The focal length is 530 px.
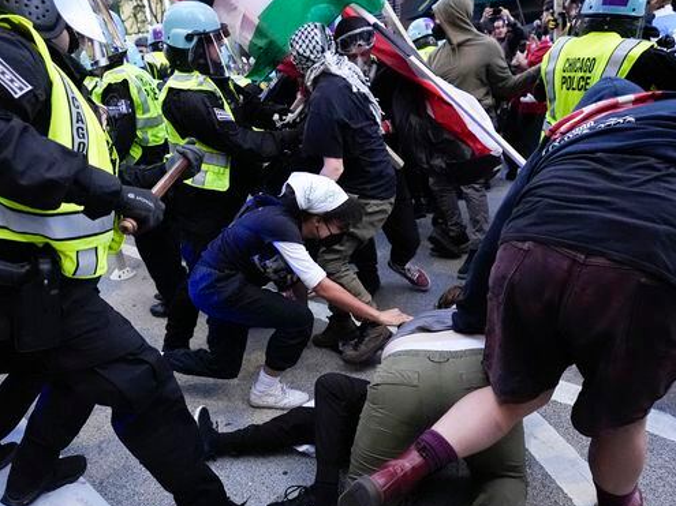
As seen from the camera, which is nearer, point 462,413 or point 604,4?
point 462,413

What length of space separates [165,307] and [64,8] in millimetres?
2702

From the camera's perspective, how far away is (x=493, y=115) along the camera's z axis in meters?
5.23

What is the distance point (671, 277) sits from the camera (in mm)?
1280

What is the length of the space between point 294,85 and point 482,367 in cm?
346

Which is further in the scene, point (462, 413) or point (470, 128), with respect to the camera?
point (470, 128)

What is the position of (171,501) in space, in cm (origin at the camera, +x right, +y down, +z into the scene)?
(-71, 106, 218)

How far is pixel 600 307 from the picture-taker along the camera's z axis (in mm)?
1330

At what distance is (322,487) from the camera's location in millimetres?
1995

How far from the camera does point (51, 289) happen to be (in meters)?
1.56

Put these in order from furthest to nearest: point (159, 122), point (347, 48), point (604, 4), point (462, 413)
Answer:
point (159, 122)
point (347, 48)
point (604, 4)
point (462, 413)

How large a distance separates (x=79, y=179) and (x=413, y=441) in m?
1.32

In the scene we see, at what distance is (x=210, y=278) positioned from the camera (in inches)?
106

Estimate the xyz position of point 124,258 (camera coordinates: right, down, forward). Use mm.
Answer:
(-2197, 60, 5352)

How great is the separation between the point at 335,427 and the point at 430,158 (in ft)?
9.63

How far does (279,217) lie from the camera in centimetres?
264

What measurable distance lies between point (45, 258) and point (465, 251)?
3.93m

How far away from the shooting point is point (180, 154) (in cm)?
274

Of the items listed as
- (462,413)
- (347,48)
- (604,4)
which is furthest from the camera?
(347,48)

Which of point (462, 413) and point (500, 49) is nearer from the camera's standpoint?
point (462, 413)

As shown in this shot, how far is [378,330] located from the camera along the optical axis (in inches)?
128

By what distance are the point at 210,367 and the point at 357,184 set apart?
1.52m

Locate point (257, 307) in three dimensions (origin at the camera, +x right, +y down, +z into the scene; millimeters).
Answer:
(-416, 282, 2692)
